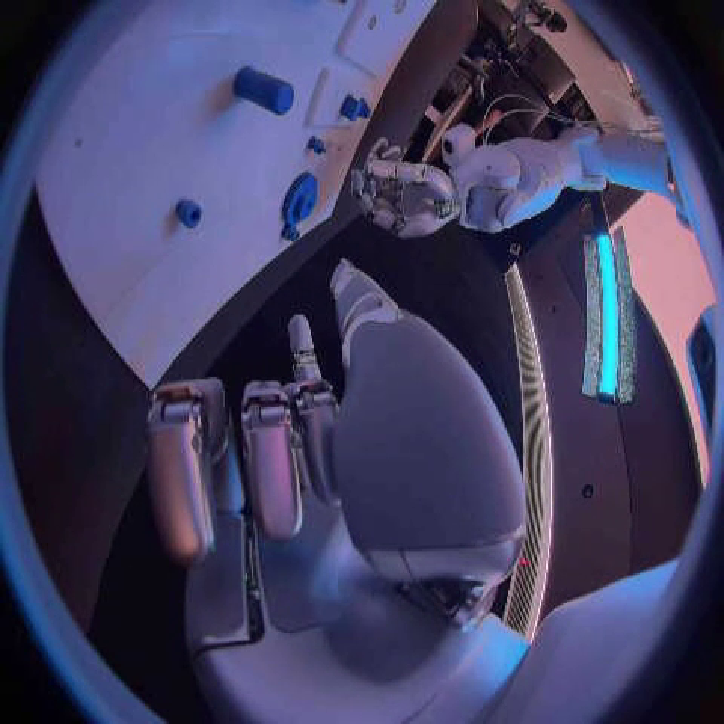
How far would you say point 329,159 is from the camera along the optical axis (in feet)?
0.755

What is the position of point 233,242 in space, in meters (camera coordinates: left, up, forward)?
(0.126, 0.095, 0.170)

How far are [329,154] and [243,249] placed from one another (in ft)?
0.514

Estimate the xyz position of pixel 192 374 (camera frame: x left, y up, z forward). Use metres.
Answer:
(0.226, -0.017, 0.223)

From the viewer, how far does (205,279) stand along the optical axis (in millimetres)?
160

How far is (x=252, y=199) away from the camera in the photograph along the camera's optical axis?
15.8 centimetres

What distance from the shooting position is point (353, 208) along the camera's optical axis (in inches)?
20.30

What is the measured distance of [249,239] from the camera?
0.193 m

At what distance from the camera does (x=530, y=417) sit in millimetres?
1418

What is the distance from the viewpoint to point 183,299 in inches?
5.56

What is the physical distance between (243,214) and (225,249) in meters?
0.033

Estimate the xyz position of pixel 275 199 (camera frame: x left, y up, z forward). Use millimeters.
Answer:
(93, 144, 191)

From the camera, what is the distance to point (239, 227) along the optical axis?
0.164 metres

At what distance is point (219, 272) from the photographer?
17.5cm
